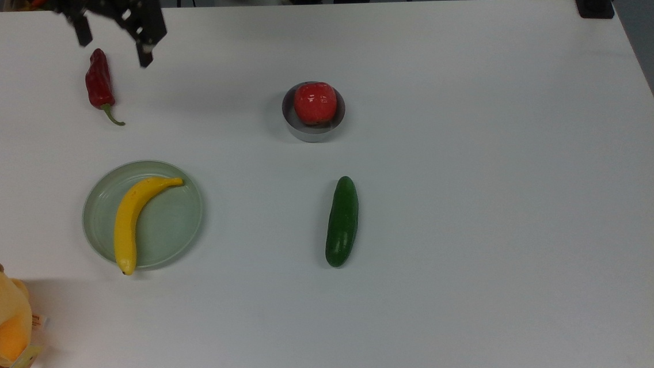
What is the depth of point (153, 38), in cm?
61.3
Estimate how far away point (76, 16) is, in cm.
63.7
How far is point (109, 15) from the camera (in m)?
0.61
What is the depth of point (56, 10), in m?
0.64
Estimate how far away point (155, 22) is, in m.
0.61
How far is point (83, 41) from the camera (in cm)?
67.5
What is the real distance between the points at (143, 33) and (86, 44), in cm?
10.6
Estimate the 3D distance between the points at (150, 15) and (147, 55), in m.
0.07
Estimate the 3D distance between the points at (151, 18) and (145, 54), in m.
0.06
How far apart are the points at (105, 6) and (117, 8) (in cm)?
1.4
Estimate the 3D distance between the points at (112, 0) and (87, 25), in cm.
9.6
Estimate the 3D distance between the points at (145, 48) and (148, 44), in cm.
0.9
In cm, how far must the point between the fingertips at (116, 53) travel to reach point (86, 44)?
4.3
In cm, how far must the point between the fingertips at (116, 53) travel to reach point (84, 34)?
4.5
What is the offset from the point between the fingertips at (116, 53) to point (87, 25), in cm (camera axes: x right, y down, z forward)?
-3.5, -3.5, -0.5
